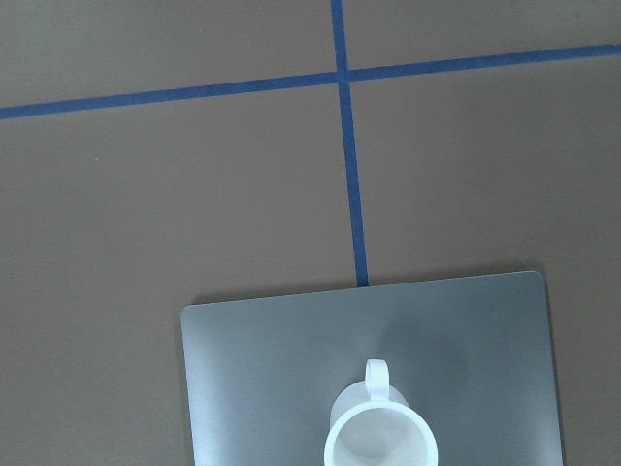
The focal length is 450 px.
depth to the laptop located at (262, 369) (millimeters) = 396
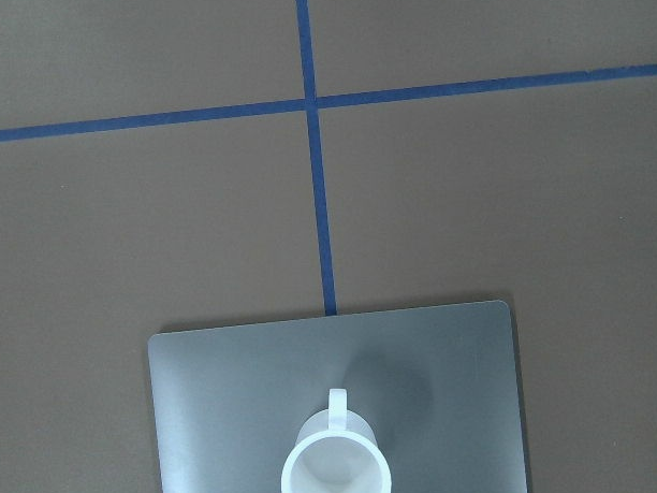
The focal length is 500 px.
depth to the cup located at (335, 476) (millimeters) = 416
